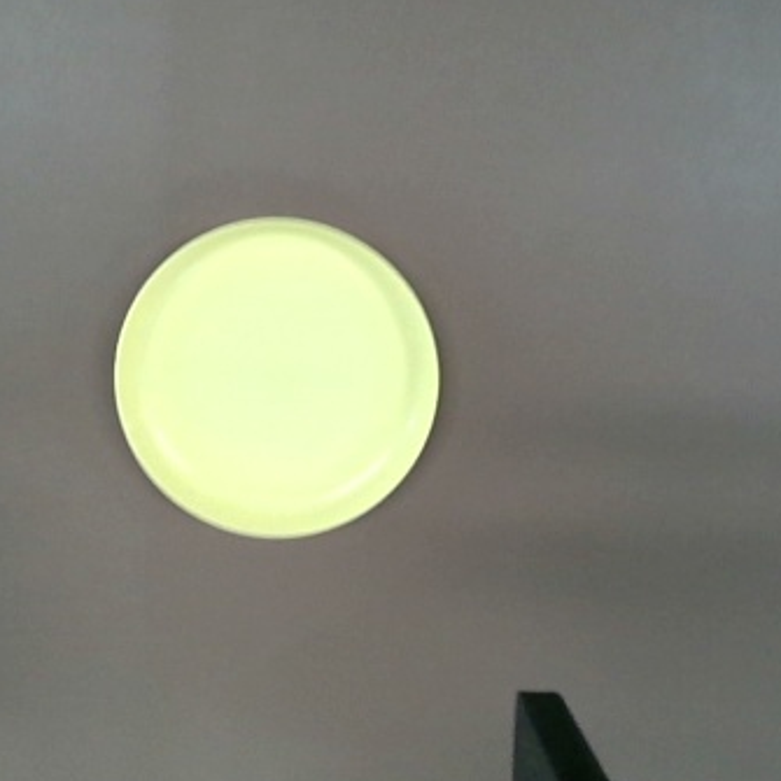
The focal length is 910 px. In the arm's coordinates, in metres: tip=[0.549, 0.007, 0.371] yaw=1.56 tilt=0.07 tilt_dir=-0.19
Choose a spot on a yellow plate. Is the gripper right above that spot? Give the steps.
Yellow plate: at (278, 348)
Going straight down, the gripper lands at: (301, 372)
Gap right in the picture ≈ -0.013 m
Gap up in the picture ≈ 0.014 m
Picture right, in the arm's axes = (cos(yaw), sin(yaw)) = (cos(1.56), sin(1.56)) = (0.011, 1.000)
Picture up, in the arm's axes = (-sin(yaw), cos(yaw)) = (-1.000, 0.011)
Move = gap right × picture right + gap up × picture up = -0.013 × (0.011, 1.000) + 0.014 × (-1.000, 0.011) = (-0.014, -0.013) m
Goal = tip + move = (0.549, 0.007) + (-0.014, -0.013) = (0.535, -0.006) m
Length of the move = √((-0.014)² + (-0.013)²) = 0.019 m
Lined up (within 0.02 m)? 0.019 < 0.02, so yes
